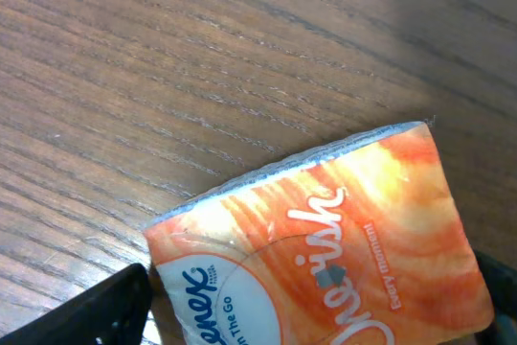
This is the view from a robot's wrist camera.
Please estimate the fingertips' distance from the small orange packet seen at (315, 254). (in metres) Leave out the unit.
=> 0.027
